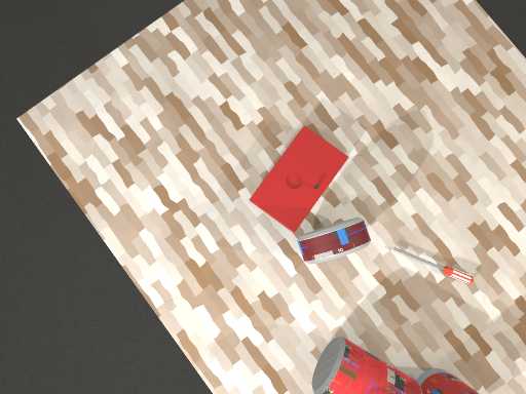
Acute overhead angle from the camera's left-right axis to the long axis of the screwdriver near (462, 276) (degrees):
23
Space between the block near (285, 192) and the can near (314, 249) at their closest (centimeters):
0.9
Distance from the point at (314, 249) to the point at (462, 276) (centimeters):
21.4
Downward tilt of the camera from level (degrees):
84
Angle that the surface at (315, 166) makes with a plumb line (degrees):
90
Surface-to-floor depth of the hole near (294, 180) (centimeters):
0.3
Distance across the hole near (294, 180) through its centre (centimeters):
2.2
